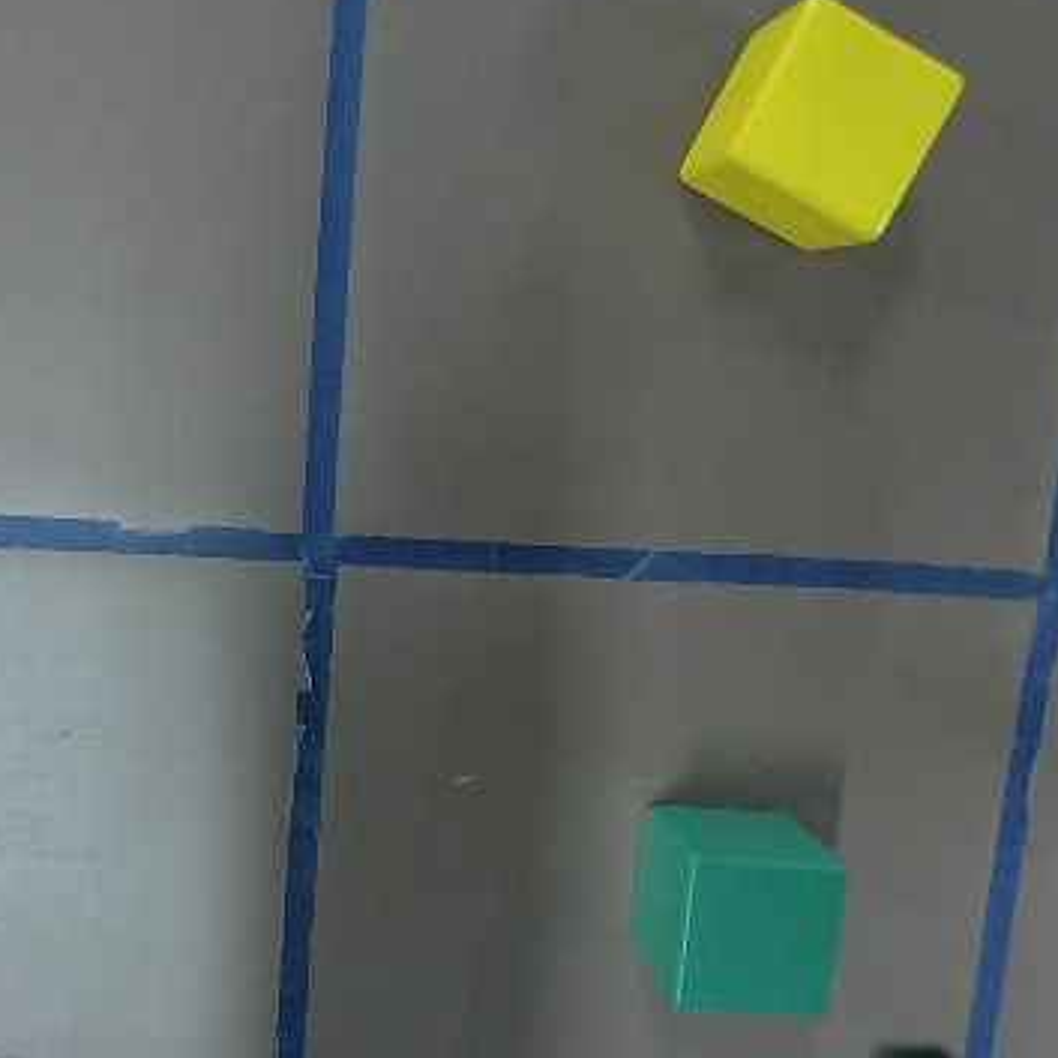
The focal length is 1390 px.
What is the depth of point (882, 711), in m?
0.460
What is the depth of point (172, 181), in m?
0.417
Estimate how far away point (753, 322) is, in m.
0.435
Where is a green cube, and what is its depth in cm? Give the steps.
Position in the image: (741, 894)
Edge pixels: (637, 904), (840, 918)
Span in the image = √((840 − 637)² + (918 − 904)²) = 203 px
True span ≈ 6.3 cm
Depth = focal length × true span / span in the image = 1390 × 6.3 / 203 = 43.1 cm
